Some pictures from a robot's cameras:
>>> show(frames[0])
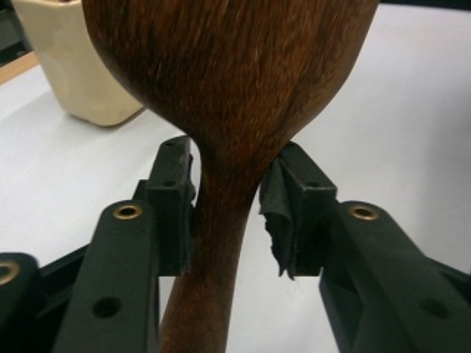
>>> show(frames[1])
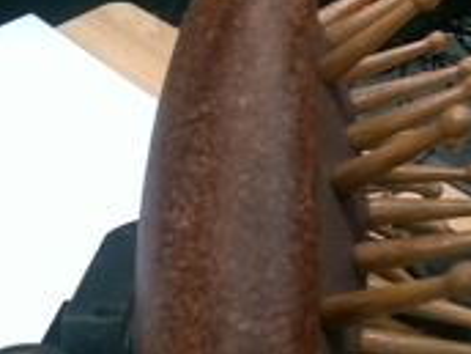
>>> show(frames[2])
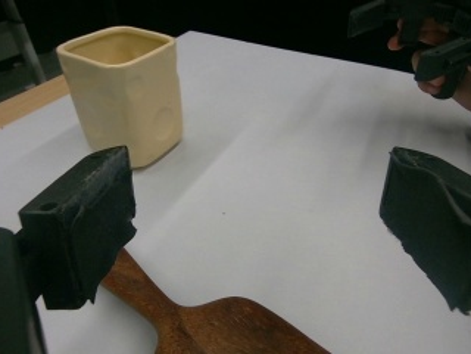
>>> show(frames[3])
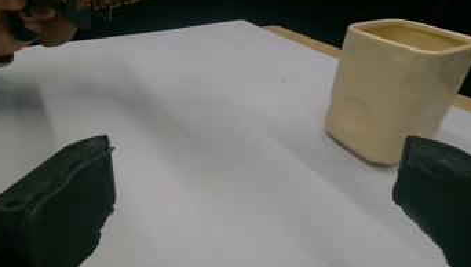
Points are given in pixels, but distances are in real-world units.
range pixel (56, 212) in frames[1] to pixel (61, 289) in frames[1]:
6.3 centimetres.
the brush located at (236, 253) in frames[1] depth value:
5.9 centimetres.
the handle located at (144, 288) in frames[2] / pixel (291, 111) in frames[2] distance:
29.5 centimetres.
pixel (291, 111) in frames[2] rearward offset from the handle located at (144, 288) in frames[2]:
21.5 centimetres.
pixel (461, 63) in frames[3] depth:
22.8 centimetres.
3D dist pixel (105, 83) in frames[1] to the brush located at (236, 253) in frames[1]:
45.7 centimetres.
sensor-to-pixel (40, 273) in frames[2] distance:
6.7 centimetres.
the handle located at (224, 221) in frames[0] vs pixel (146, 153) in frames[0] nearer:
The handle located at (224, 221) in frames[0].
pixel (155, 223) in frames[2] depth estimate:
27.3 centimetres.
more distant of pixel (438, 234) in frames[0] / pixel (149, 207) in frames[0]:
Pixel (438, 234) in frames[0].
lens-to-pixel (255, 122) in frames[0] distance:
8.7 centimetres.
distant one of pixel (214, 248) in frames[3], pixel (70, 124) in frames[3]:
Pixel (70, 124) in frames[3].
